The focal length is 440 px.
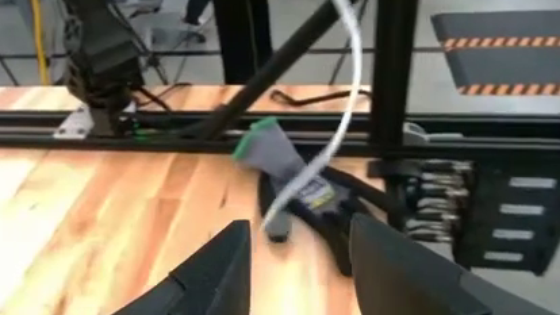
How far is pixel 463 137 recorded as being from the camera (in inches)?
21.30

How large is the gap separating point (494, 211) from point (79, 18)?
550 mm

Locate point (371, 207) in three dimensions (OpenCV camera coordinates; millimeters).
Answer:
(96, 53, 468)

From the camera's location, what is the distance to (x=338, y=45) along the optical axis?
2.530m

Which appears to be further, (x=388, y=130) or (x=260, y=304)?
(x=388, y=130)

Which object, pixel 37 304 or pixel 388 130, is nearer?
pixel 37 304

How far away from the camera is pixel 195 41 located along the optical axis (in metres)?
2.608

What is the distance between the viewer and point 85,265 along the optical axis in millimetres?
435

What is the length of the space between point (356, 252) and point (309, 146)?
448 mm

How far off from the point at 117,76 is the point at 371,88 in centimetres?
31.2

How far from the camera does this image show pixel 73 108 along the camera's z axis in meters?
0.677

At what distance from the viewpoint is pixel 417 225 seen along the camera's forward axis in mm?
606

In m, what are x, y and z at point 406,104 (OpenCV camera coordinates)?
(0.140, -0.059, 0.495)

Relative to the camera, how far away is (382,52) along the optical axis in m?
0.460

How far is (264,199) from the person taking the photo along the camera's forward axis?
1.590 ft

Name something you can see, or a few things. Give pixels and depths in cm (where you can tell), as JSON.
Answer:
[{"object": "glove", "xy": [294, 192], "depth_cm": 48.4}, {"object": "white strand", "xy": [355, 58]}]

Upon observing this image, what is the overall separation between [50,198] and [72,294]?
0.529ft

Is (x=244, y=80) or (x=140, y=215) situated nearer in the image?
(x=140, y=215)
